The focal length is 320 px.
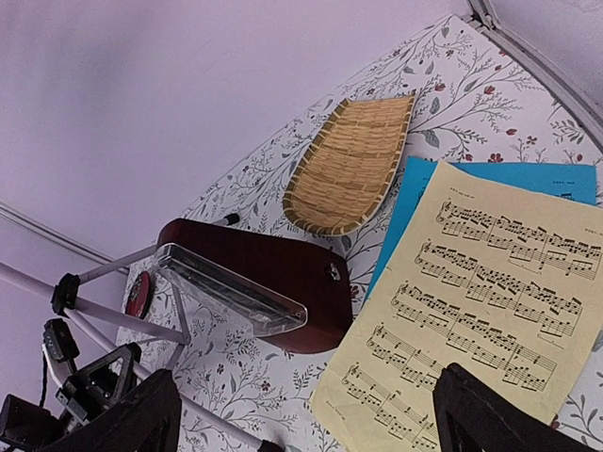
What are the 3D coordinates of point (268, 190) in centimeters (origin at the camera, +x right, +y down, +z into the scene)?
(-5.8, -5.7, 54.6)

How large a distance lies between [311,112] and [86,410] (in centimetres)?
57.5

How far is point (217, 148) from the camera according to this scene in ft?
2.114

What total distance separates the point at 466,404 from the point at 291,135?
0.555 m

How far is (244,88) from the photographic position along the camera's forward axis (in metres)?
0.541

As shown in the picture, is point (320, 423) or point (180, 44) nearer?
point (320, 423)

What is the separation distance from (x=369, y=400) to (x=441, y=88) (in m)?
0.383

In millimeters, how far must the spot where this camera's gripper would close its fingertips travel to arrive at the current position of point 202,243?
176

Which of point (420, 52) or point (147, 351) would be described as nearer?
point (420, 52)

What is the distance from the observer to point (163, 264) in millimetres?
236

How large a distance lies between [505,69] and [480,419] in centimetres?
40.4

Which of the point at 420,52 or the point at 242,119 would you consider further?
the point at 242,119

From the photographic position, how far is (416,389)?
0.242 meters

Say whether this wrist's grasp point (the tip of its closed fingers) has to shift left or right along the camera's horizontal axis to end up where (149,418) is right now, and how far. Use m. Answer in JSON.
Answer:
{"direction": "left", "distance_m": 0.045}

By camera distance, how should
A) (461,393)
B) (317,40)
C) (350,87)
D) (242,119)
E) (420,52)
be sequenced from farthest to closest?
(242,119) → (350,87) → (317,40) → (420,52) → (461,393)

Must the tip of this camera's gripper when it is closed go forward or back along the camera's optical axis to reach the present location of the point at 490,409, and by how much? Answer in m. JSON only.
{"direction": "back", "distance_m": 0.032}

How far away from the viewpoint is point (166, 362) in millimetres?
549

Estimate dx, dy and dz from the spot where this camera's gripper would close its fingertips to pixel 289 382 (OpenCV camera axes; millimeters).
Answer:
(-17, 132, 248)

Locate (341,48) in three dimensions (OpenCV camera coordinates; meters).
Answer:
(0.066, -0.299, 0.487)

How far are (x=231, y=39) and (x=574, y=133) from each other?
1.638 ft

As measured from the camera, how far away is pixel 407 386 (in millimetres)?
249

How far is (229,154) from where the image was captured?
0.663 meters

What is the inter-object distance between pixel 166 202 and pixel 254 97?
0.377 meters

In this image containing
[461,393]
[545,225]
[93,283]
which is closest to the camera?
[461,393]

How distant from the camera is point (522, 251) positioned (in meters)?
0.231

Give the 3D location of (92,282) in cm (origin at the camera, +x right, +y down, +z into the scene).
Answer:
(-68.1, 19.0, 87.6)

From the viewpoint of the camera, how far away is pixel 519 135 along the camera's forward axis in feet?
0.894
